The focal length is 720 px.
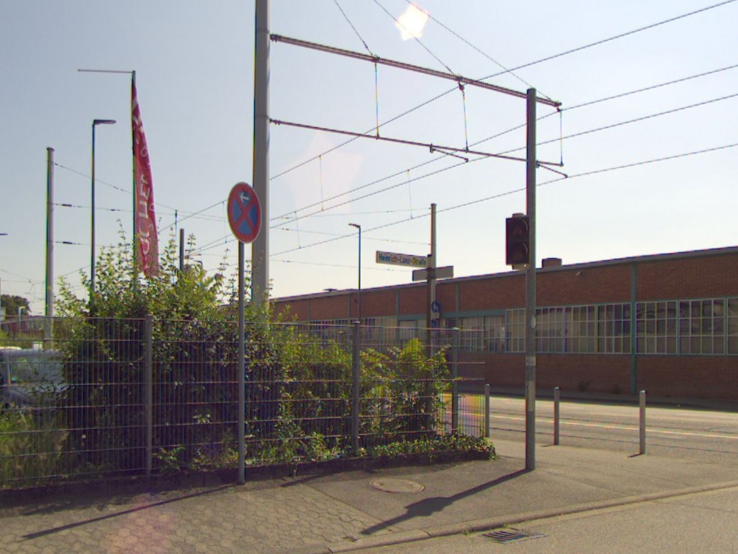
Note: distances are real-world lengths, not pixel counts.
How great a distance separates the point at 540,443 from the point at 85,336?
5.74 m

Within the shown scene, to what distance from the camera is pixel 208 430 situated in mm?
7320

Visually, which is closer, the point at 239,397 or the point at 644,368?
the point at 239,397

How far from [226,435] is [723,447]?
22.5 ft

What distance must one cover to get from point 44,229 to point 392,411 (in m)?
23.3

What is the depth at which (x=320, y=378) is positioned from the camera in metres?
8.91

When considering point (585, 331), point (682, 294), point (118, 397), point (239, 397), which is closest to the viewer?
point (118, 397)

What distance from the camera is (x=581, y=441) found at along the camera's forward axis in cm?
988

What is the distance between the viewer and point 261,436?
25.5ft

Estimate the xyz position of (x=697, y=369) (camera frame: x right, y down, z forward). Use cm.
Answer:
(1187, 333, 2828)

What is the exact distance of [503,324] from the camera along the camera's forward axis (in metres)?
35.6

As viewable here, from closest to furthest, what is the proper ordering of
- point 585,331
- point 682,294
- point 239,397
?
point 239,397 < point 682,294 < point 585,331

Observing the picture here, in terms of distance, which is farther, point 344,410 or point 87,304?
point 344,410

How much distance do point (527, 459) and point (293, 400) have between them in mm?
2795

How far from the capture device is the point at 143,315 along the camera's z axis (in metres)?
7.03

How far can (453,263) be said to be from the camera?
3841 centimetres

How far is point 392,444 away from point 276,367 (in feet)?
5.36

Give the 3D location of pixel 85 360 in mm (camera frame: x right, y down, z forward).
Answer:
(-3009, 839, 7259)

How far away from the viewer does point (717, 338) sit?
2789cm

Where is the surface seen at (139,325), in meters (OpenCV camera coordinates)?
(-2.23, 0.44, 6.72)

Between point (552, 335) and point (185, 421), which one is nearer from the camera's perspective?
point (185, 421)

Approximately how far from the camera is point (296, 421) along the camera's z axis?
29.1 ft

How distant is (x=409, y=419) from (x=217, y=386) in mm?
3206
